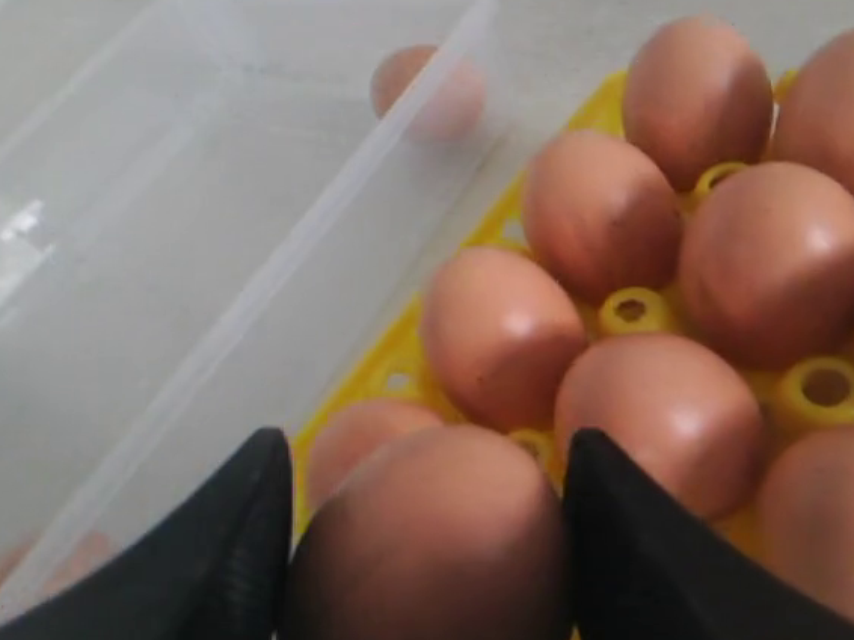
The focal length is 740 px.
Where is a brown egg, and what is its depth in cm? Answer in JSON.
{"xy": [779, 258], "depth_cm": 16.2}
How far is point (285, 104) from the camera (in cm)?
43.7
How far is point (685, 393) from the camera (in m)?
0.151
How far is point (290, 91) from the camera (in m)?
0.438
